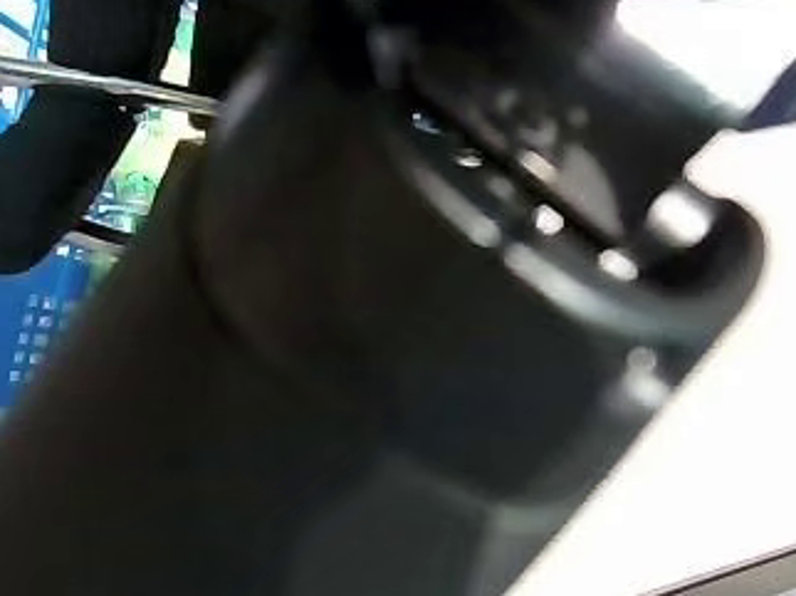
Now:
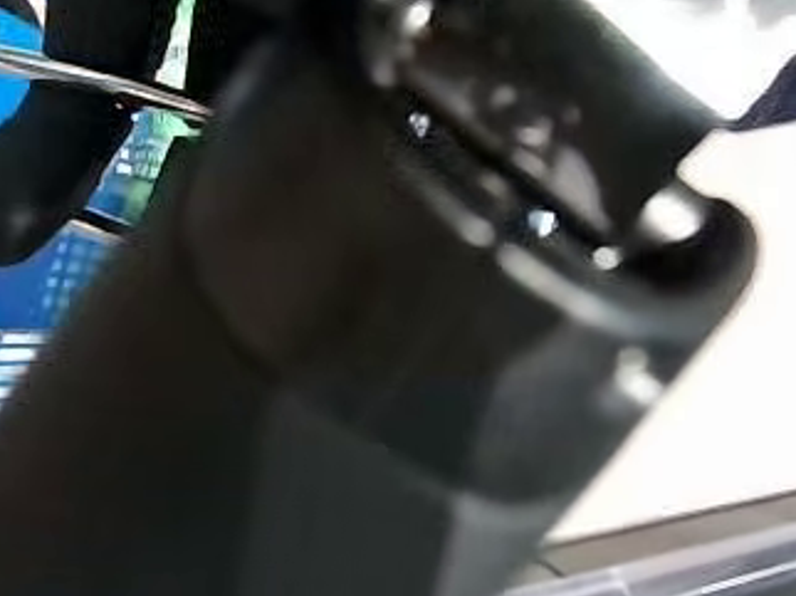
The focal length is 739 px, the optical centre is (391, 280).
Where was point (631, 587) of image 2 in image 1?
out of view
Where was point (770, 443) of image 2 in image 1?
out of view
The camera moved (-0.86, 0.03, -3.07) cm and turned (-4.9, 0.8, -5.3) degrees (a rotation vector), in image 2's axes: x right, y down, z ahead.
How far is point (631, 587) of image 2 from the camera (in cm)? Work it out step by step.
In image 1: out of view, so can't triangulate
Estimated depth ≈ 66.3 cm
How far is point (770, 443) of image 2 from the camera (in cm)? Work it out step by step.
In image 1: out of view, so can't triangulate
Estimated depth ≈ 90.3 cm
